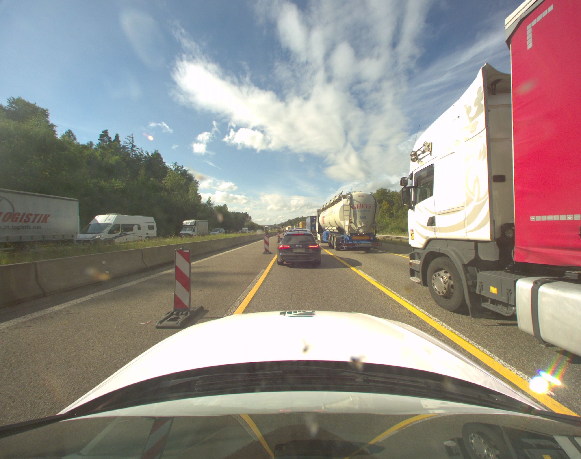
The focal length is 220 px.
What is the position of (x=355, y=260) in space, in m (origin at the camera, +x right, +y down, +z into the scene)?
(2.91, 1.50, 10.37)

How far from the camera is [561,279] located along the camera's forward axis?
243cm

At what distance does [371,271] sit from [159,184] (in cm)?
5343

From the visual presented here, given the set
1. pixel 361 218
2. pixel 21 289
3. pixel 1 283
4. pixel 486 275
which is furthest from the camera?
pixel 361 218

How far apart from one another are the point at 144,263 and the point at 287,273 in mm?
5805

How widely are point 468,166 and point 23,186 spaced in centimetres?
3496

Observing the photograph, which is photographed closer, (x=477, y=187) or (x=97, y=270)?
(x=477, y=187)

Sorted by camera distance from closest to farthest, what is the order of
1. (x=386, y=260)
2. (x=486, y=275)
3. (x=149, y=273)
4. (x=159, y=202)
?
(x=486, y=275) → (x=149, y=273) → (x=386, y=260) → (x=159, y=202)

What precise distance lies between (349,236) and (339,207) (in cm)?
195

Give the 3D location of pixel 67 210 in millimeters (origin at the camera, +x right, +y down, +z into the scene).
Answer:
(-17644, -1395, 16881)

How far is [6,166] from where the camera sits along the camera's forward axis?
20915 mm

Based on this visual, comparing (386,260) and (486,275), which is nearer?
(486,275)

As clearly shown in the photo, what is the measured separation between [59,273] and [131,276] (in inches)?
71.0

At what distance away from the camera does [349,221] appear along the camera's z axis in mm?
13177

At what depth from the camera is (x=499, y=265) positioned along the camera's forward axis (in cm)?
337

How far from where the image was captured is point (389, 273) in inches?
287

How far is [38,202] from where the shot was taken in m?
14.9

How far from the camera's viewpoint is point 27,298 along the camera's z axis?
4.86m

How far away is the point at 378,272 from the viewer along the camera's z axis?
736cm

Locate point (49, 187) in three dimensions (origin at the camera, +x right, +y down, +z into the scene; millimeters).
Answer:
(-26161, -4280, 23227)

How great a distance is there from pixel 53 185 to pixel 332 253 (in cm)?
3082

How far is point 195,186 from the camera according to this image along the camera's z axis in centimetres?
5828

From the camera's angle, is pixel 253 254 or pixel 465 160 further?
pixel 253 254
